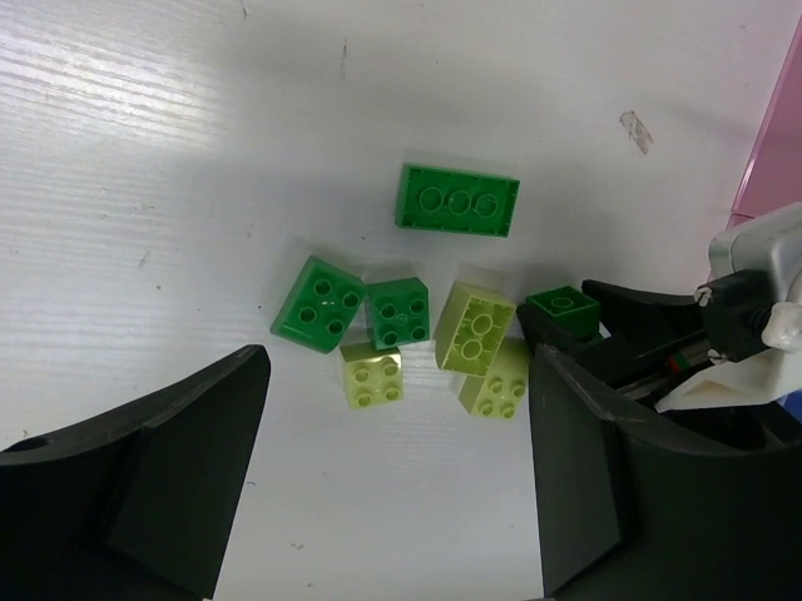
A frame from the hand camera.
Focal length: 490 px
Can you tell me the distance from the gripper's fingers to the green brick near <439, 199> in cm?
13.0
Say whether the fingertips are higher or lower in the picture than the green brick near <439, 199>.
lower
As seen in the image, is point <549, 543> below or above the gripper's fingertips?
below
